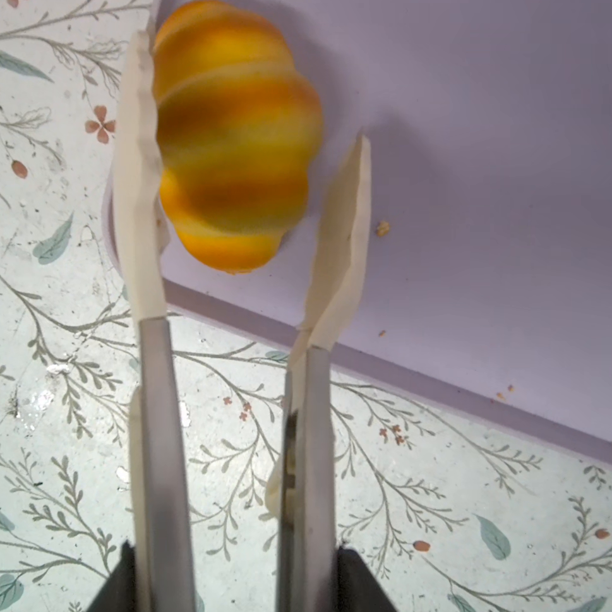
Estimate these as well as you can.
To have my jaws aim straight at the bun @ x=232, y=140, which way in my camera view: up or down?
Up, in its own frame.
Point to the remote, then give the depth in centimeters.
I can't tell, because I don't see any remote.
